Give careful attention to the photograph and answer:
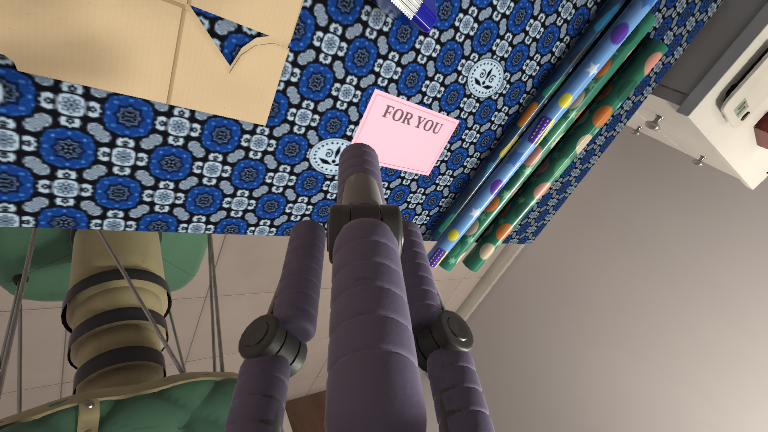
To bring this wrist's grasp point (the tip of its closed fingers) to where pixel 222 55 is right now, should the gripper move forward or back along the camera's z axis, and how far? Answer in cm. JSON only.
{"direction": "forward", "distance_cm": 12.7}

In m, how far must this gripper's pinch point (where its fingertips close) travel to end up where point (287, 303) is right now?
0.04

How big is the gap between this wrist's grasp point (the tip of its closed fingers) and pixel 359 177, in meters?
0.03

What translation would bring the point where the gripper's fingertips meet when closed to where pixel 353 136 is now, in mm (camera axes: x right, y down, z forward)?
(-21, -85, 230)

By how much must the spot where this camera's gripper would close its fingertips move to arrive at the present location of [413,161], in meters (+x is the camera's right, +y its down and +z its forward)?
(0.044, -0.069, 0.293)

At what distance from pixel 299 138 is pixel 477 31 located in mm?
206

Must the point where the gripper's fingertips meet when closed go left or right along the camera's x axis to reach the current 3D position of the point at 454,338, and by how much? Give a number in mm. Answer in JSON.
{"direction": "right", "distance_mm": 30}

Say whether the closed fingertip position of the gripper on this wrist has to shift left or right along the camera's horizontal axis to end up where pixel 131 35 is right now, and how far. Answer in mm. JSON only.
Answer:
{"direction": "left", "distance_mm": 149}

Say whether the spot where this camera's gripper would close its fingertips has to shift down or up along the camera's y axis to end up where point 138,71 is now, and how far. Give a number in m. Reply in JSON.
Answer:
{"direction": "up", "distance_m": 0.101}

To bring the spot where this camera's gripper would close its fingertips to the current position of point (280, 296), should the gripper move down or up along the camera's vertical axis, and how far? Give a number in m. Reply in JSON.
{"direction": "down", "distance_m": 0.020}

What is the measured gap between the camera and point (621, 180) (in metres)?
1.95

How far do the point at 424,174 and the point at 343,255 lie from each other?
38.9 centimetres

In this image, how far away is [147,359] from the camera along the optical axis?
1.958 ft

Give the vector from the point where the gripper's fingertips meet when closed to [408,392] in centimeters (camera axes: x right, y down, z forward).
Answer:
(1.3, 1.8, -8.4)

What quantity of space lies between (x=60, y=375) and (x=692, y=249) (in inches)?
105.55

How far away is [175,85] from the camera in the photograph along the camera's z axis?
10.00 inches

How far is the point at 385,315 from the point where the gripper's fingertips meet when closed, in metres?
0.08

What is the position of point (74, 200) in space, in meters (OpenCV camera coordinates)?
(-0.233, -0.012, 0.270)

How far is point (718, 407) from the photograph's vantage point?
1.60 metres

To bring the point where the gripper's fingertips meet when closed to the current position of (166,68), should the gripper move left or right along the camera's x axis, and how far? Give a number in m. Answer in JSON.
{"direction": "left", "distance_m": 0.139}
